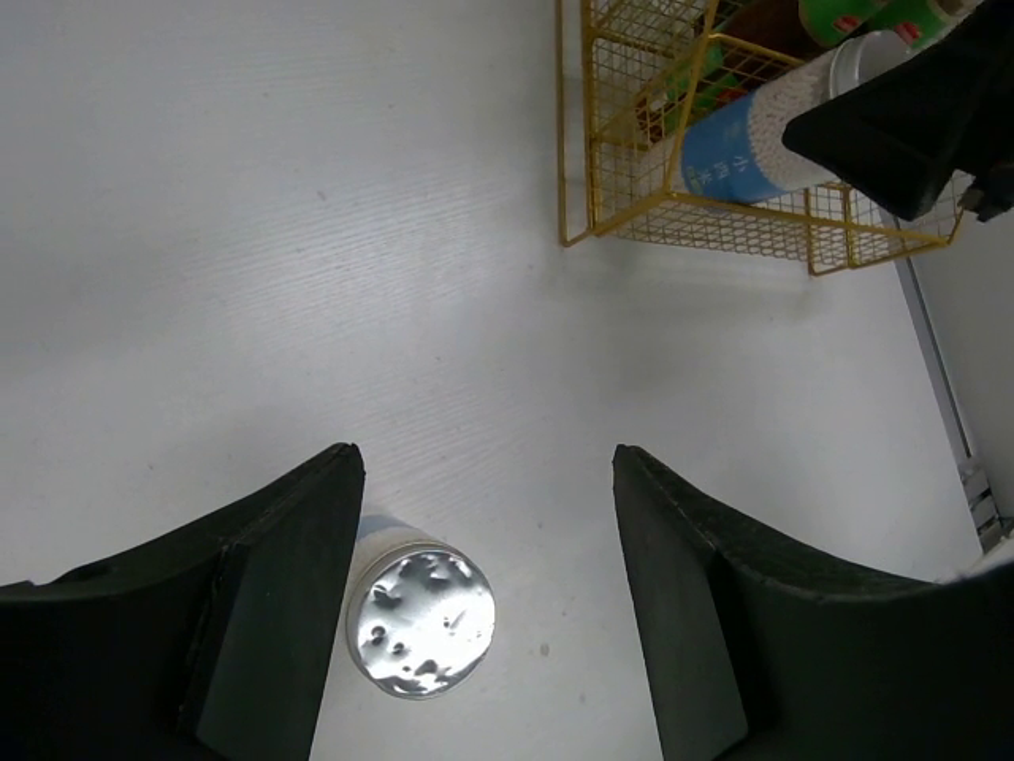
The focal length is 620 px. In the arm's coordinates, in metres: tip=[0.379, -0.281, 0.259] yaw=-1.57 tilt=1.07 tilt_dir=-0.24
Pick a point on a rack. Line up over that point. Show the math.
Rack: at (639, 40)
Spot straight below the gripper: (339, 467)
Offset right in the image ≈ 0.197 m
Offset up in the image ≈ 0.308 m
Image right, in the arm's axes = (cos(yaw), sin(yaw)) = (cos(-1.57), sin(-1.57)) = (0.001, -1.000)
Image up, in the arm's axes = (-sin(yaw), cos(yaw)) = (1.000, 0.001)
Move = offset right × image right + offset up × image up = 0.197 × (0.001, -1.000) + 0.308 × (1.000, 0.001) = (0.308, -0.197) m
Target = tip + move = (0.379, -0.281) + (0.308, -0.197) = (0.687, -0.478) m
Length of the move = √(0.308² + (-0.197)²) = 0.366 m
Lined up before the move (within 0.02 m)? 0.366 ≥ 0.02, so no
